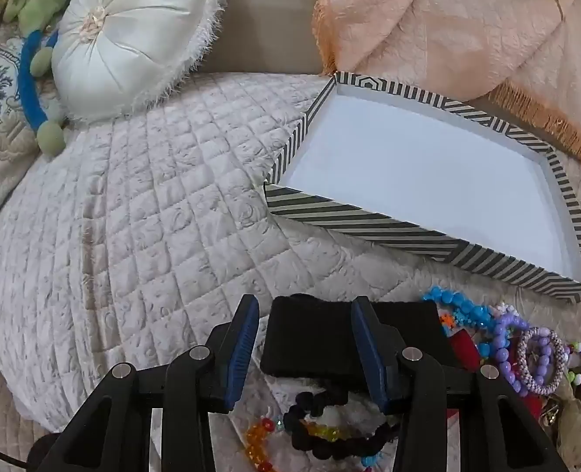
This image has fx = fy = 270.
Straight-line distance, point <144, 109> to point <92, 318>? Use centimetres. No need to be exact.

32 centimetres

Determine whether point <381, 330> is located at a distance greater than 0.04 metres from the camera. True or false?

true

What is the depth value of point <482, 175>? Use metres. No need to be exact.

0.24 metres

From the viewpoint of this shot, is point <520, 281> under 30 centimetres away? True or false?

true

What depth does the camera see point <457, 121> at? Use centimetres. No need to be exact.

28 centimetres

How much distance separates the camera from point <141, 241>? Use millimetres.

214 millimetres

